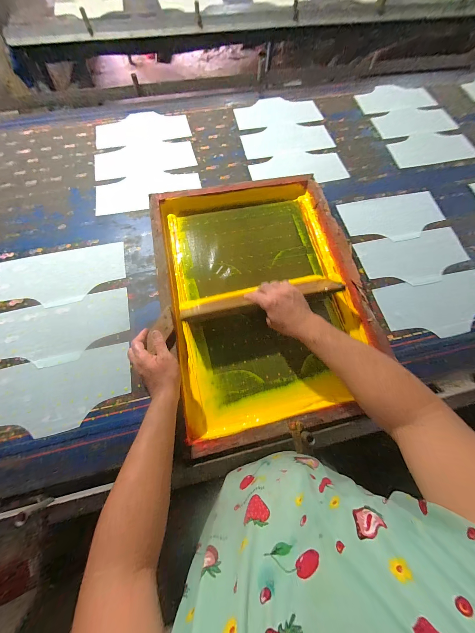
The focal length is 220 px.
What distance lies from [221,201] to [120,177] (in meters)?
0.352

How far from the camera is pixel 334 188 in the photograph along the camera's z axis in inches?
30.01

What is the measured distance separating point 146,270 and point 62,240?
0.267 metres

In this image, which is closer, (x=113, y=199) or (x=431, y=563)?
(x=431, y=563)

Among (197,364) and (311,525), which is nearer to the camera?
(311,525)

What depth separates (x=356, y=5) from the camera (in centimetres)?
131.8

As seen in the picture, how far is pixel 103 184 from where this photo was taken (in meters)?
0.733

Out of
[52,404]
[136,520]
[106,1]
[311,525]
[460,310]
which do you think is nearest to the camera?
[311,525]

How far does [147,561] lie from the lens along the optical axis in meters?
0.286

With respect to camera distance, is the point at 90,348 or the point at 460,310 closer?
the point at 90,348

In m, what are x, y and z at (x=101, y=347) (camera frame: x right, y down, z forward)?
(-0.332, 0.077, 0.549)

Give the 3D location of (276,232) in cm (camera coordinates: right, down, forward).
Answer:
(11.8, -25.6, 68.2)

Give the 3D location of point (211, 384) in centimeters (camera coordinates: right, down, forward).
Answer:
(-6.2, 16.1, 52.8)

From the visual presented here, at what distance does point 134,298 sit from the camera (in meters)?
0.596

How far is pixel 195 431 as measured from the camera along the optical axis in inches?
19.14

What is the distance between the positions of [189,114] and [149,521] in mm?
1213

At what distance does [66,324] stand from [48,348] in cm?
6.7

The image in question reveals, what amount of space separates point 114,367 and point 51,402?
14.6cm

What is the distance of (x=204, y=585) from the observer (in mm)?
243

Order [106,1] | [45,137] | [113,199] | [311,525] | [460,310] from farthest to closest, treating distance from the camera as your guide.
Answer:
[106,1] → [45,137] → [113,199] → [460,310] → [311,525]

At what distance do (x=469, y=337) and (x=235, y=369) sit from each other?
63.2 cm

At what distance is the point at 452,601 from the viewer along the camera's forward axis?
0.165 metres

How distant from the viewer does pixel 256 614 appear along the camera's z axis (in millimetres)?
200
